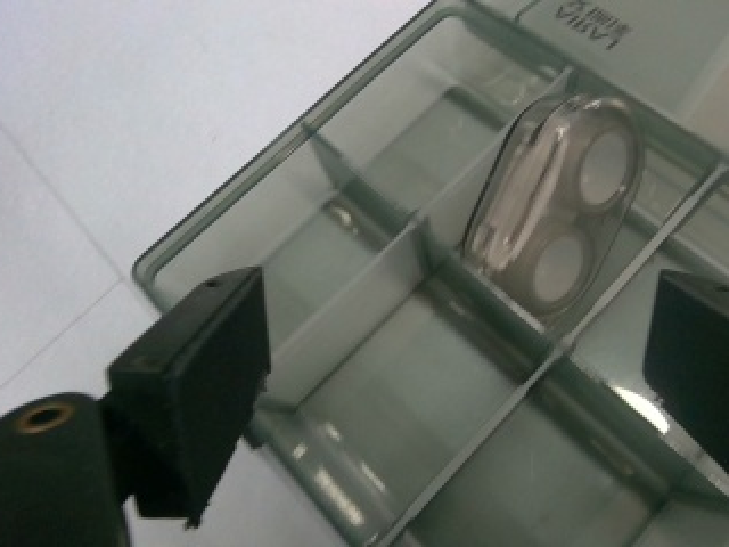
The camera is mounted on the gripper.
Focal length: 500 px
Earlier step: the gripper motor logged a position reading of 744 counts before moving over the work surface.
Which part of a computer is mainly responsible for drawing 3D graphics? The graphics card (GPU)
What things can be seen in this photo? A greenish see-through divided tray, a small clear rounded case with two pale circles, dark gripper fingers and a white surface.
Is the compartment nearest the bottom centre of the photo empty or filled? Empty
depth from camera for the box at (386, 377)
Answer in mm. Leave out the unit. 158
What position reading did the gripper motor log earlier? 744 counts
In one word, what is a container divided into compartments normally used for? Storage
